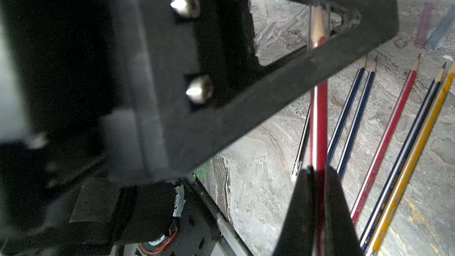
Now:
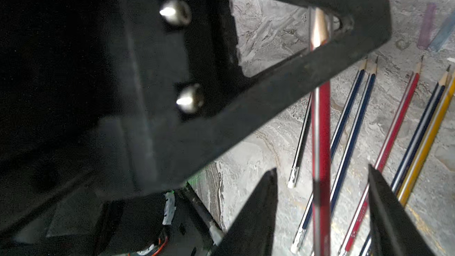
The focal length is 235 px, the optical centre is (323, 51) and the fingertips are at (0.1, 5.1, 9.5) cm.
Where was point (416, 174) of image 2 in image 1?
[412, 167]
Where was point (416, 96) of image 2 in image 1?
[413, 92]
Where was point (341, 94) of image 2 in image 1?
[342, 92]
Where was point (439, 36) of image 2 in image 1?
[435, 35]
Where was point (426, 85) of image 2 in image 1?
[423, 82]
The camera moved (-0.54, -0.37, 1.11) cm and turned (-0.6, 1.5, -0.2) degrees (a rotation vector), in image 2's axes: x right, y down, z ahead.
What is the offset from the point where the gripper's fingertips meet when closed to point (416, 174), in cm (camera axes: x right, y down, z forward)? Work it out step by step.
Match in image 1: (412, 167)
Lens distortion: small
Corrected for the turn = (412, 167) rotated by (0.6, -1.5, 0.2) degrees = (404, 163)
Parallax in x = 404 - 416 = -12 px
Pixels from centre = 404 - 323 = 81 px
Depth = (focal length * move right - pixels from centre * move ahead) / parallax = (235 * (-0.54) - 81 * 1.11) / (-12) = (-126.9 - 89.91) / (-12) = -216.81 / (-12) = 18.1 cm
Right of the camera ~ 7.2 cm
Down from the camera ~ 8.9 cm
From the fingertips = (right, down, depth) - fingertips = (7.2, 8.9, 18.1) - (0.1, 5.1, 9.5) = (7.1, 3.8, 8.6) cm
Between the fingers? no
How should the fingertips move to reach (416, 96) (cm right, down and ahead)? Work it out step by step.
Match in image 1: (413, 92)
Lens distortion: small
Corrected for the turn = (413, 92) rotated by (0.6, -1.5, 0.2) degrees = (406, 89)
Parallax in x = 406 - 416 = -10 px
Pixels from centre = 406 - 323 = 83 px
Depth = (focal length * move right - pixels from centre * move ahead) / parallax = (235 * (-0.54) - 83 * 1.11) / (-10) = (-126.9 - 92.13) / (-10) = -219.03 / (-10) = 21.9 cm
Right of the camera ~ 8.7 cm
Down from the camera ~ 3.9 cm
From the fingertips = (right, down, depth) - fingertips = (8.7, 3.9, 21.9) - (0.1, 5.1, 9.5) = (8.6, -1.2, 12.4) cm
Between the fingers? no
